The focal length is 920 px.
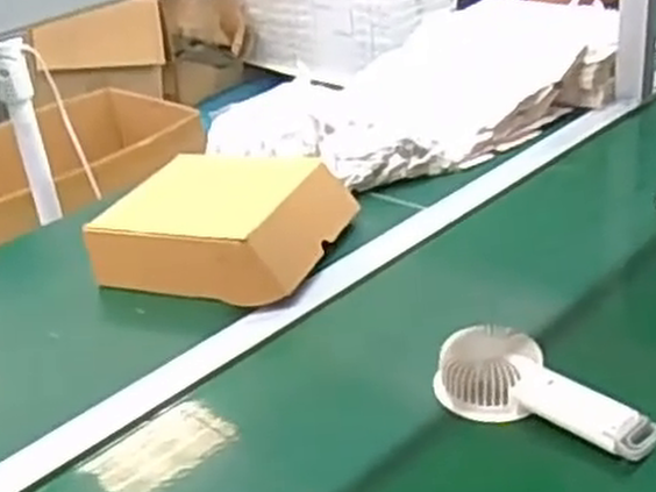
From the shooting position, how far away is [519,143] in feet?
3.890

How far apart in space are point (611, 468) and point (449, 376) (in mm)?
143

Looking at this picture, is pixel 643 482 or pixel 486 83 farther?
pixel 486 83

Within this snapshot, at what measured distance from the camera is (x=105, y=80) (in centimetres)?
281.3

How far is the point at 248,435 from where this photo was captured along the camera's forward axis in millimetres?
738

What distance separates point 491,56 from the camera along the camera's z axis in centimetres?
130.1

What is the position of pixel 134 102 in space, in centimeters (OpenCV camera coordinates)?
(-49.4, -36.5, 233.1)

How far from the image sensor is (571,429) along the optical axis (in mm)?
682

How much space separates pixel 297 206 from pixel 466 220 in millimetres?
238

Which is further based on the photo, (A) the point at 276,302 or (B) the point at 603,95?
(B) the point at 603,95

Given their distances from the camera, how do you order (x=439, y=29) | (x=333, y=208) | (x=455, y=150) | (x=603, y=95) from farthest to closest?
(x=439, y=29), (x=603, y=95), (x=455, y=150), (x=333, y=208)

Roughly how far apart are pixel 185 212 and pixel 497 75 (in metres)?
0.510

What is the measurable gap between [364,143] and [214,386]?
0.420 m

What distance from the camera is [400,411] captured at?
2.442ft

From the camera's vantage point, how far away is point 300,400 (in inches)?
30.09

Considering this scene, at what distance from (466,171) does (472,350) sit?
1.436 ft

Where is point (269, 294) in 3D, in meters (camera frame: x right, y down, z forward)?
(-0.058, 0.048, 0.904)

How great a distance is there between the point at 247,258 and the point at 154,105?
5.231 feet

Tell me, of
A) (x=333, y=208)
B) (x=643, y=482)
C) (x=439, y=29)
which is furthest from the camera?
(x=439, y=29)

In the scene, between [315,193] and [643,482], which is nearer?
[643,482]

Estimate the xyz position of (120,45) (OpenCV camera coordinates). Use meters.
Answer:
(-0.634, -0.611, 2.796)

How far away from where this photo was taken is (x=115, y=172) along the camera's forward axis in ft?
7.178

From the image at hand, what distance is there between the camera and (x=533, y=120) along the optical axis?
119.7 cm
